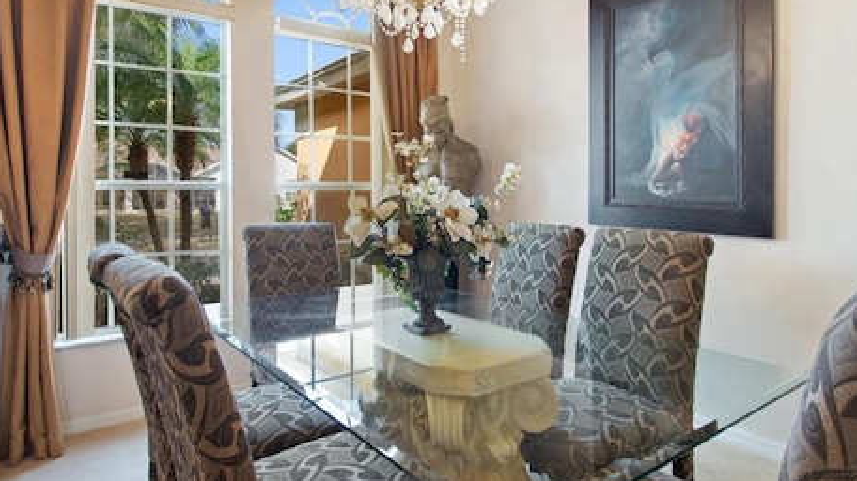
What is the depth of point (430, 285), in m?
1.894
